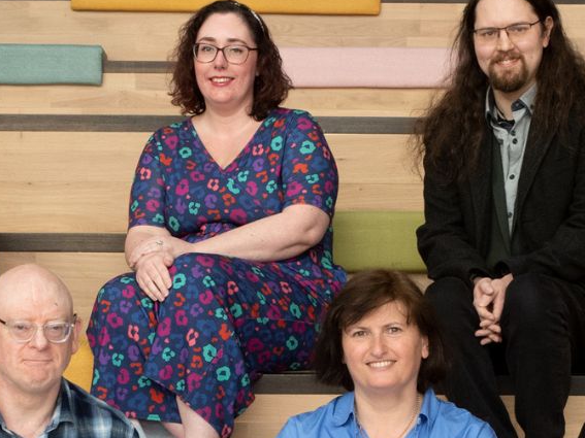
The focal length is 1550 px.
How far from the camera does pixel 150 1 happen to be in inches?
169

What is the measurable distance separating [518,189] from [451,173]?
13cm

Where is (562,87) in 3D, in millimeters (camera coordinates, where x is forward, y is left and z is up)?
(2819, -484, 237)

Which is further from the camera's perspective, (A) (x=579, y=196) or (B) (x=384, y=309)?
(A) (x=579, y=196)

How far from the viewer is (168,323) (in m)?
2.54

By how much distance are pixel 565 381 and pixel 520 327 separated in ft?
0.39

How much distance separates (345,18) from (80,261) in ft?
5.23

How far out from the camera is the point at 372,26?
450cm

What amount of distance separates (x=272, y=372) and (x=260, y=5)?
6.06 feet

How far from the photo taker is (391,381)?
220cm

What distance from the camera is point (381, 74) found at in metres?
4.09

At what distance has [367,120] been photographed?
3.54 m

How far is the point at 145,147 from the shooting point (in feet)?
9.72

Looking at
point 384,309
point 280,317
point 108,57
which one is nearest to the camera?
point 384,309

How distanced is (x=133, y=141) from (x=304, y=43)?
111cm

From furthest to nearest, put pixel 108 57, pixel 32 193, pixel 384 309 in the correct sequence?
pixel 108 57, pixel 32 193, pixel 384 309

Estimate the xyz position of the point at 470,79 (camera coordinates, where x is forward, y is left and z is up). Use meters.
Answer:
(2.91, -0.33, 0.26)

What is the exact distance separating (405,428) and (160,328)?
51cm

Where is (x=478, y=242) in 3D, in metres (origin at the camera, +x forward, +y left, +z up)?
(2.85, -0.34, -0.04)

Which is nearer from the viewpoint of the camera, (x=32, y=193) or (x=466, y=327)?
(x=466, y=327)

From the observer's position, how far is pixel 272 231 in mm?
2777

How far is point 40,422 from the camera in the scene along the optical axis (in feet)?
6.93

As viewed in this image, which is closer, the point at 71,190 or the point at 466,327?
the point at 466,327
